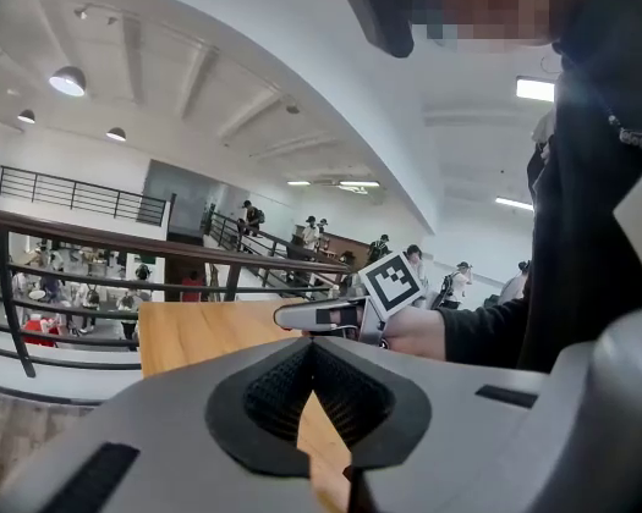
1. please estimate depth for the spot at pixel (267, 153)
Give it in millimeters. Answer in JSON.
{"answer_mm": 5014}
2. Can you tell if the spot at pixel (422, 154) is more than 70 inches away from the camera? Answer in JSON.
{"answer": true}
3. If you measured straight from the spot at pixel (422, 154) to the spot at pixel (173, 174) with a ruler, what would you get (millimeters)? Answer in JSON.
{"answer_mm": 6329}
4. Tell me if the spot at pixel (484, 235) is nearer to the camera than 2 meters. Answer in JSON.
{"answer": false}
